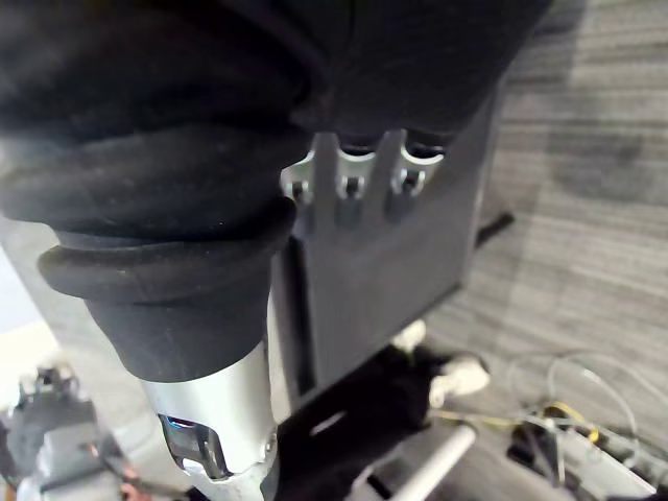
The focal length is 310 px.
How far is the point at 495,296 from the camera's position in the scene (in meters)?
0.750

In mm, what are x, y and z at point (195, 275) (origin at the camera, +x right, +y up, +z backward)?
(-23, -2, -55)

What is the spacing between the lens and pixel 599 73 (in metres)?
0.470

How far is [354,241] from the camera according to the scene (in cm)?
34.4

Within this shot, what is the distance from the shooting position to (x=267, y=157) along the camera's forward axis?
5.4cm

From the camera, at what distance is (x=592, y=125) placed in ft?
1.642

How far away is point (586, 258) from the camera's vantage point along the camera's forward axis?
57.6cm

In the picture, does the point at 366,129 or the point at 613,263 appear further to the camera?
the point at 613,263

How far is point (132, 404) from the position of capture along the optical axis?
0.242 m

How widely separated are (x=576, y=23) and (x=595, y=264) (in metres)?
0.396

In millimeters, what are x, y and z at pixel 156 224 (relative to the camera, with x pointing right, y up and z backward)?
(-27, 6, -50)

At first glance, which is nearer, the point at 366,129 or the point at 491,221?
the point at 366,129

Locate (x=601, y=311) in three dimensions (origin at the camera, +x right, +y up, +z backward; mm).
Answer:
(516, -91, -589)

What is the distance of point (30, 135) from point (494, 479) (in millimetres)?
1296

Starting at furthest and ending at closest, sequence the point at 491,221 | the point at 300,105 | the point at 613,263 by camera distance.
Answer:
1. the point at 491,221
2. the point at 613,263
3. the point at 300,105

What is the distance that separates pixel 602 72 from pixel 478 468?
110.4 cm

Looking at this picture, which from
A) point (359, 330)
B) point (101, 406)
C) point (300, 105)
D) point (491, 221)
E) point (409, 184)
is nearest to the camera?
point (300, 105)

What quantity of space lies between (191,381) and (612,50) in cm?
67.8

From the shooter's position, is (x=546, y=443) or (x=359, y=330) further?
(x=546, y=443)

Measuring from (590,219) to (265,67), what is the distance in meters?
0.690

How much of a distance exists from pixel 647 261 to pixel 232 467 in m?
0.702

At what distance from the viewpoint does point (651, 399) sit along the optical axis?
57.4cm

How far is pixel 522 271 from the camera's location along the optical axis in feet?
2.221
